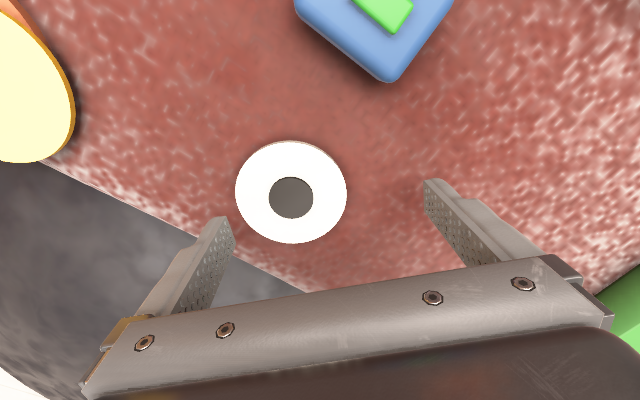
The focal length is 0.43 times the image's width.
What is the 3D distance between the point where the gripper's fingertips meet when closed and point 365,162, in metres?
0.042

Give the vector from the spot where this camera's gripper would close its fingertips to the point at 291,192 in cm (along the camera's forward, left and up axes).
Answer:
(1.3, 2.1, 1.2)

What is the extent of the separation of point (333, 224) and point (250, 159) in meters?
0.068

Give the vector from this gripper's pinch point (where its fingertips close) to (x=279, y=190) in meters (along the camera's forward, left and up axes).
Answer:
(0.012, 0.028, 0.013)

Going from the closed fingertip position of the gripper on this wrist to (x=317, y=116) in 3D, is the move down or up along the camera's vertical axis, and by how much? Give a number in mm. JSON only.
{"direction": "up", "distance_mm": 56}

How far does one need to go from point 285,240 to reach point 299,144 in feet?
0.221

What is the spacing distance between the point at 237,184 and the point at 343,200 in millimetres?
67

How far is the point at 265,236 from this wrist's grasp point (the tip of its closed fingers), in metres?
0.053

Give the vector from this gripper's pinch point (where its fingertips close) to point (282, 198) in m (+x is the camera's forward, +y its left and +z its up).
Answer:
(0.014, 0.027, 0.008)

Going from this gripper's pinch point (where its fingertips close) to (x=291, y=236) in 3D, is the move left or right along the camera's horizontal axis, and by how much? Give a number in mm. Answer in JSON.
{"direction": "left", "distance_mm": 23}

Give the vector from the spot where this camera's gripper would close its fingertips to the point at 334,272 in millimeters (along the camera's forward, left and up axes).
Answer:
(51, -8, -47)

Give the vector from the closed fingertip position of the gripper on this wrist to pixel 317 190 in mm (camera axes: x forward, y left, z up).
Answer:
(16, 5, 13)

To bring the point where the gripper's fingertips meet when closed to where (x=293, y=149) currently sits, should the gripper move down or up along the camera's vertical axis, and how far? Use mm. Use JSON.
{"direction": "up", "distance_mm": 37}

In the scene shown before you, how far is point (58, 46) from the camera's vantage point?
146mm

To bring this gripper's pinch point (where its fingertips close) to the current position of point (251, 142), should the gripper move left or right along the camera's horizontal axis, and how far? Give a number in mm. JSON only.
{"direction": "left", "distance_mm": 44}

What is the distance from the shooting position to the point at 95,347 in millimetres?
243

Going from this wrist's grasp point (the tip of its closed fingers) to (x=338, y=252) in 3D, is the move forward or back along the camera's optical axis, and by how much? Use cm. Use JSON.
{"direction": "forward", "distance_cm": 4.3}

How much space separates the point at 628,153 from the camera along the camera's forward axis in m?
0.179

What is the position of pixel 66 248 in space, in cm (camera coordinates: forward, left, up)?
(21.0, 18.6, -3.6)

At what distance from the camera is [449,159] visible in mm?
178
